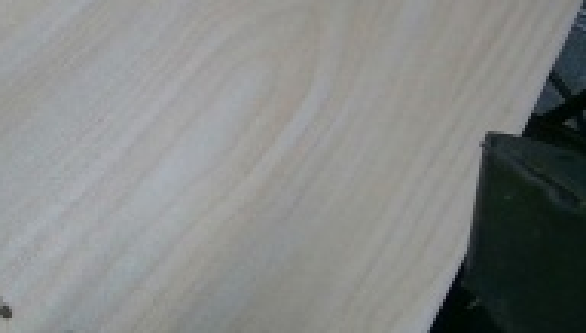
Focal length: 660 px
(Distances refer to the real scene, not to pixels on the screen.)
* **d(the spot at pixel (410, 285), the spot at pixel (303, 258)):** 2.3 centimetres.
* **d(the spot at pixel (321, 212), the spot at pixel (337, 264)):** 1.2 centimetres.
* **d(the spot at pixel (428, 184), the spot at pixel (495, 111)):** 3.4 centimetres.
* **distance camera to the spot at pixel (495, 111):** 18.5 centimetres.
